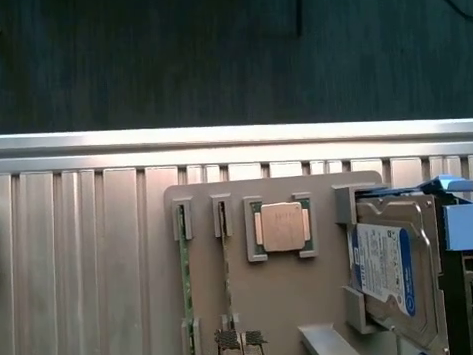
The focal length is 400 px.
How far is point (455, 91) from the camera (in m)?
1.30
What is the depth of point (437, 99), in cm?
129.0
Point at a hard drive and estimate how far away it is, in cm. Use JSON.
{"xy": [414, 272], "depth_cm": 25.3}
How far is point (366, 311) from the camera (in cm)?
33.5
